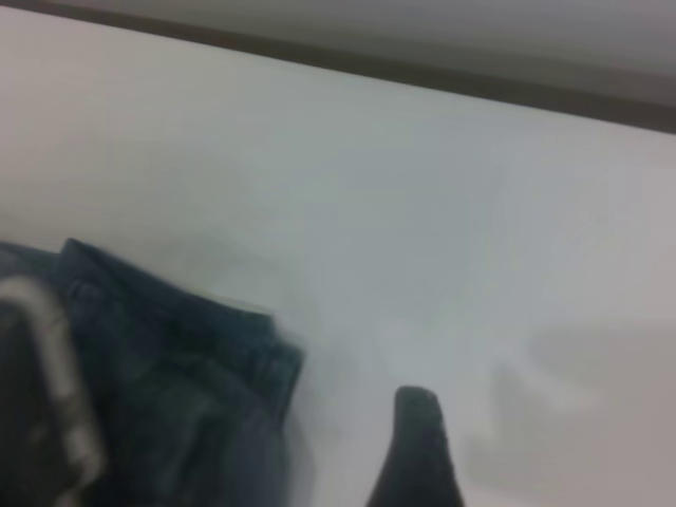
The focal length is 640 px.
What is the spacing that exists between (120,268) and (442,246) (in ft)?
0.718

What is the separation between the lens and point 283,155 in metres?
0.442

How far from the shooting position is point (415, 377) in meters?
0.389

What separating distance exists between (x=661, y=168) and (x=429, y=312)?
167mm

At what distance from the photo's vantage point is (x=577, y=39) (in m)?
0.437

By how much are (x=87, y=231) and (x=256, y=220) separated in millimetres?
123

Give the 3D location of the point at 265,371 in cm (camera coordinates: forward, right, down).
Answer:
(40.9, -4.2, 7.1)

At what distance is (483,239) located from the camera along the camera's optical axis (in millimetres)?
403

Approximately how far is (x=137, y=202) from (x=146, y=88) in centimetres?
8.9

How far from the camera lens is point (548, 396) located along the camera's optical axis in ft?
1.225

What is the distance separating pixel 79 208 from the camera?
0.459m

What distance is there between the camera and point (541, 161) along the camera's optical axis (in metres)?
0.410

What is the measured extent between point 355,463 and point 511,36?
30.4 cm

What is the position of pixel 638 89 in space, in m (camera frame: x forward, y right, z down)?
(0.449, 0.212, -0.118)

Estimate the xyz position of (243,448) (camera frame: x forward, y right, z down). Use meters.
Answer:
(0.395, -0.054, 0.116)

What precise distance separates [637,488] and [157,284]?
31.7cm

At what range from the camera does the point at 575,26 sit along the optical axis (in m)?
0.432

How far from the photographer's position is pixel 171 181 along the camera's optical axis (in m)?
0.450
